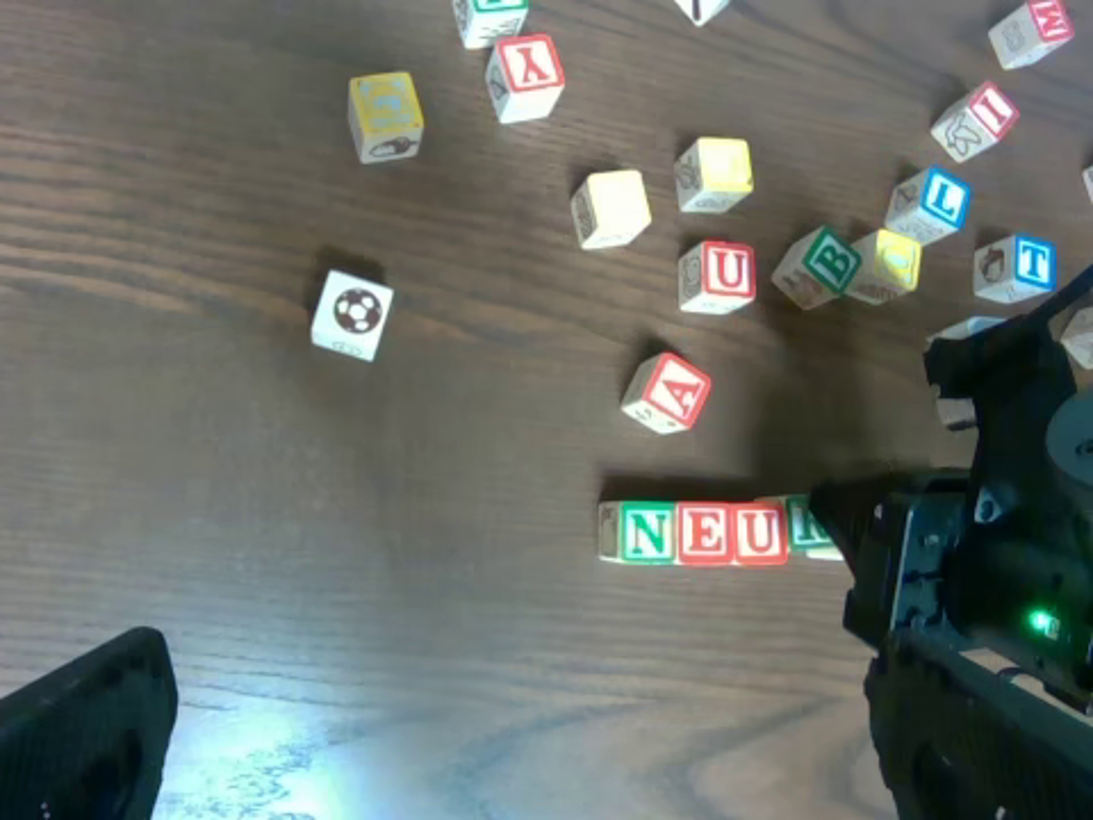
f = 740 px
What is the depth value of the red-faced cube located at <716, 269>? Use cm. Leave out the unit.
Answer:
38.8
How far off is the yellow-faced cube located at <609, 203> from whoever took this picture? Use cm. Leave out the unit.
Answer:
37.7
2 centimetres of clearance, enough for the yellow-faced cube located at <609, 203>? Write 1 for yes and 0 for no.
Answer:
0
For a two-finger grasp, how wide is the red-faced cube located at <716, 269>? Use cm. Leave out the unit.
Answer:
3.9
